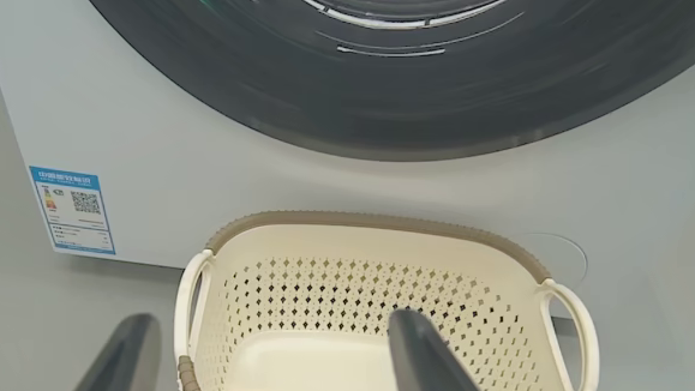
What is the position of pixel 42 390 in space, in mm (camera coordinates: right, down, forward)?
(-233, 149, 411)

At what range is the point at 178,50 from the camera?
15.25 inches

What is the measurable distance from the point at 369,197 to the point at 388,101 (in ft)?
0.35

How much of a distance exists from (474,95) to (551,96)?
0.05m

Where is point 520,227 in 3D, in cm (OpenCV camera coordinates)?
(14.1, 2.8, 50.9)

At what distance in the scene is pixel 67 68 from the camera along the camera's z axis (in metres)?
0.42

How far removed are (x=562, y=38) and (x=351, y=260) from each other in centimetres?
22.8

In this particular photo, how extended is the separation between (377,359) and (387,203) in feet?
0.47

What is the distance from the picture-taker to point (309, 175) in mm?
479

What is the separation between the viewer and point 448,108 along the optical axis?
1.331 ft

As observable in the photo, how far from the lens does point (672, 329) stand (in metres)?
0.69

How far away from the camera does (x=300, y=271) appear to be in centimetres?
50.2

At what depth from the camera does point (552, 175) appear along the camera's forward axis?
1.555 ft

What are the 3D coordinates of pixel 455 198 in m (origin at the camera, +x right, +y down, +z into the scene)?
(0.085, 0.004, 0.490)

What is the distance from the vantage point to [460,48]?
0.40 metres

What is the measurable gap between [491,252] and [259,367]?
210mm

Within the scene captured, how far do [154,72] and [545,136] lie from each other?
0.27m

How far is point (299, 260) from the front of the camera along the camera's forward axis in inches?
19.66
